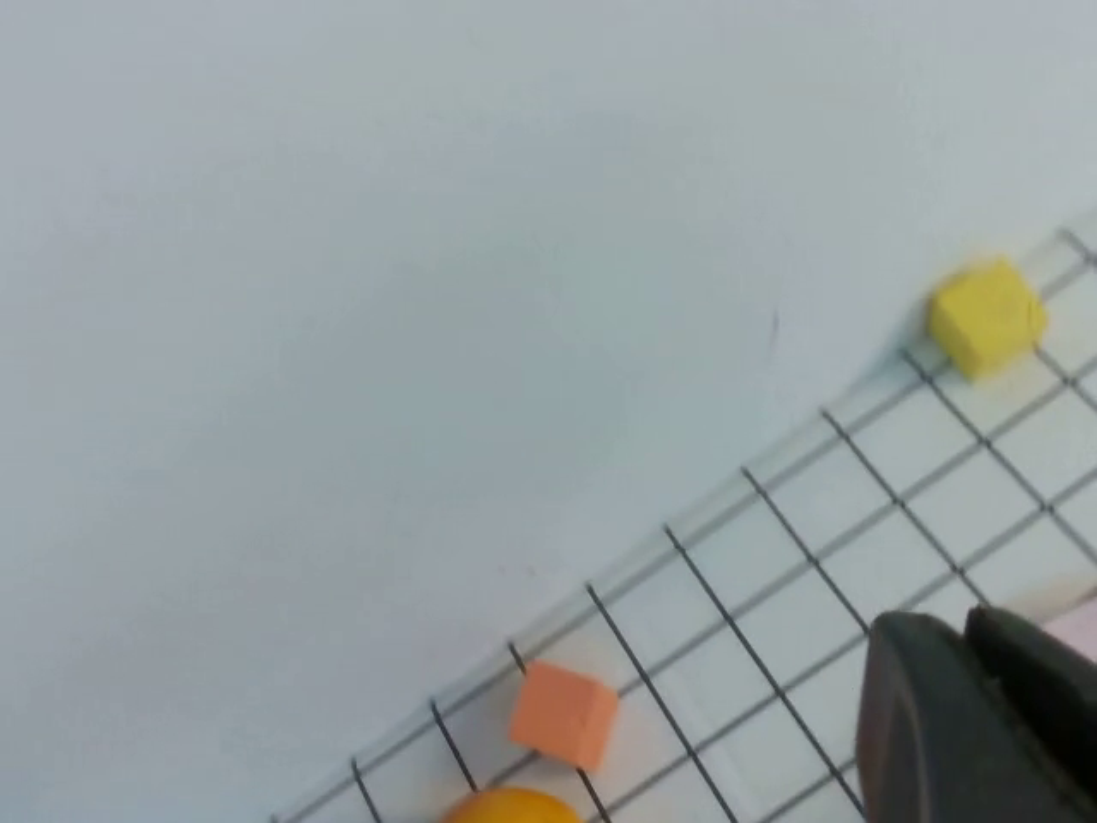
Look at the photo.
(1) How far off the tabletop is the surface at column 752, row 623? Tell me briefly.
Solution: It's 0.0cm up.
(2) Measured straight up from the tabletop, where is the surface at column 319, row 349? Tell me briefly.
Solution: It's 26.7cm up.
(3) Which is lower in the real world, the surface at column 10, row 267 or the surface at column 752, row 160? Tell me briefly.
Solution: It's the surface at column 752, row 160.
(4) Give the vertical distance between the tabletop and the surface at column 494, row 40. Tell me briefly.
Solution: Its height is 32.3cm.
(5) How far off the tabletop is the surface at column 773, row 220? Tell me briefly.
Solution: It's 18.0cm up.
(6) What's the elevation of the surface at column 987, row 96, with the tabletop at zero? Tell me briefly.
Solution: It's 15.7cm up.
